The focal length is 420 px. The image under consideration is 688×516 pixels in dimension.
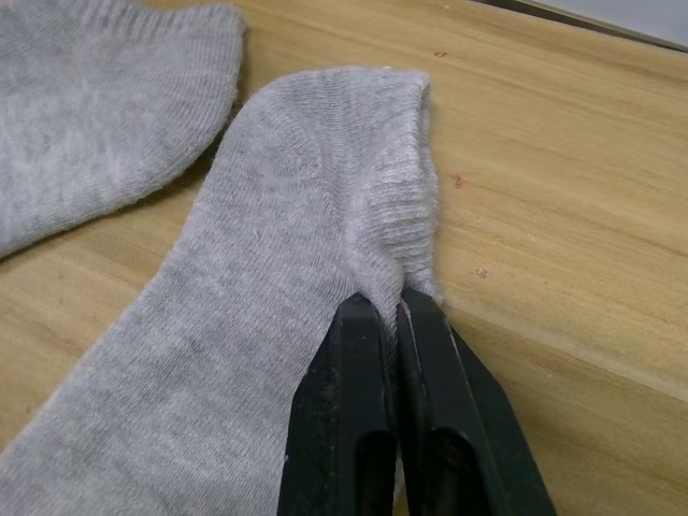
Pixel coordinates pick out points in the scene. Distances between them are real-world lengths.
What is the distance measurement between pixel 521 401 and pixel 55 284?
0.13 m

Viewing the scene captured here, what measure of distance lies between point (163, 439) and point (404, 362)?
56 mm

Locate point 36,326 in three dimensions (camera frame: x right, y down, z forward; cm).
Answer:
(-8.7, 2.0, 11.6)

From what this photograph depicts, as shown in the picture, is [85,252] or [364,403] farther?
[85,252]

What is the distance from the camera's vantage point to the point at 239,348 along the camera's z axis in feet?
0.32

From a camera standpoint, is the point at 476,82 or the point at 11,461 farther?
the point at 476,82

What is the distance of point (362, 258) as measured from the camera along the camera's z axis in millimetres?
96

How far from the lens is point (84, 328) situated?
0.11 m

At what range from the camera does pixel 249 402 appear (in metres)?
0.09

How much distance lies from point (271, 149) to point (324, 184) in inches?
0.70

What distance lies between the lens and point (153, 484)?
86 millimetres

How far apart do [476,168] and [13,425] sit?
142 mm

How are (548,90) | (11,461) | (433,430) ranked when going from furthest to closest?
(548,90), (11,461), (433,430)

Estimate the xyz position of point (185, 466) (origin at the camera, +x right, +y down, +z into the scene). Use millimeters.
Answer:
(-34, 44, 87)

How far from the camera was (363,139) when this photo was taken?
0.11m

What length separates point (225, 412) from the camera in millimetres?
91

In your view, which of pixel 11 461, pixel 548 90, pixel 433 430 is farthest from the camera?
pixel 548 90

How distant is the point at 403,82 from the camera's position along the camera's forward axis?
114 mm

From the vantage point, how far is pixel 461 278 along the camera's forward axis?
0.362ft

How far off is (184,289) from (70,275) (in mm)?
43

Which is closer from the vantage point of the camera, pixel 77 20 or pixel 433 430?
pixel 433 430

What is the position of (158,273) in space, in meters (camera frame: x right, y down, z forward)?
(-0.047, 0.005, 0.105)

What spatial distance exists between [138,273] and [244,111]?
54 mm
